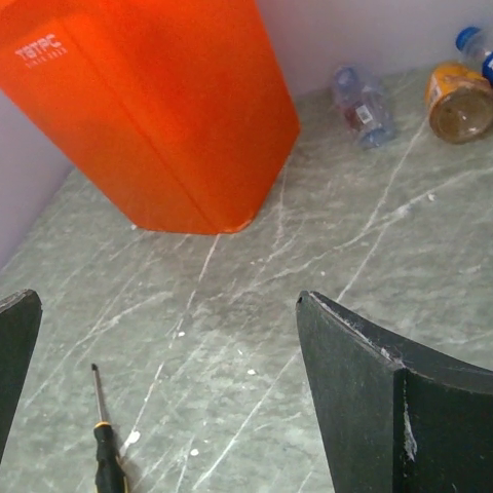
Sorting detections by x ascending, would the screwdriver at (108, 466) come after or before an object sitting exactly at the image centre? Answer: before
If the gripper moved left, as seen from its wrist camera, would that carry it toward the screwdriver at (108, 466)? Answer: yes
